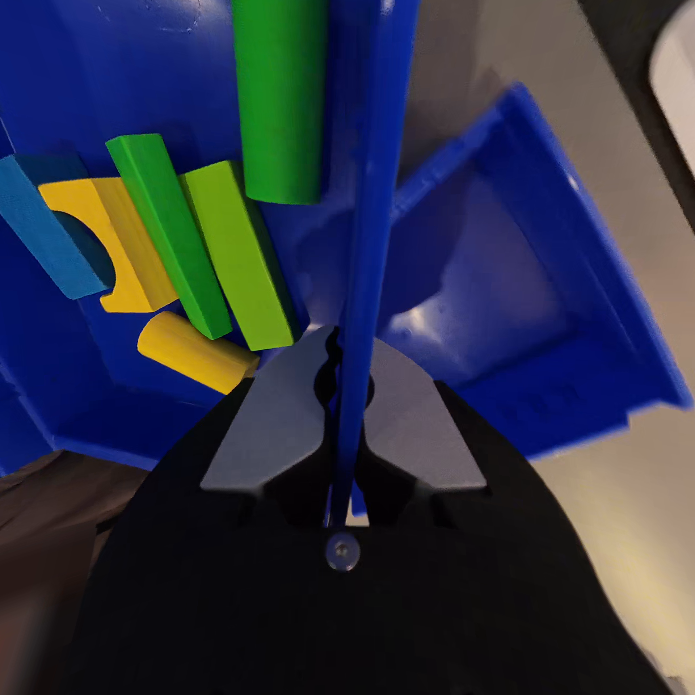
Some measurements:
depth separation the surface at (434, 458) to the surface at (253, 126)	3.2 cm
the surface at (657, 163) behind the surface at (318, 254) (depth)	6.1 cm
dist the surface at (666, 575) to the surface at (253, 126)	63.7 cm
